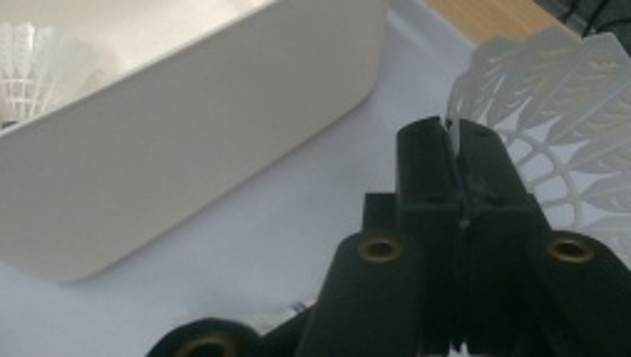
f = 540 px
Question: I want to know how far the point at (x=289, y=239) is from the camera.
Answer: 0.334 m

Question: Where along the depth axis is the point at (x=147, y=266), counting from the camera?
Answer: 0.329 m

Question: Looking at this photo, is the point at (x=339, y=157) farther from the camera than the point at (x=602, y=11)? (Y/N)
Answer: N

Question: Answer this for the image: the point at (x=388, y=122) closer to the camera than the point at (x=505, y=197)? (Y/N)
Answer: N

Question: How far from the camera would you say the point at (x=294, y=291) is?
Answer: 0.319 m

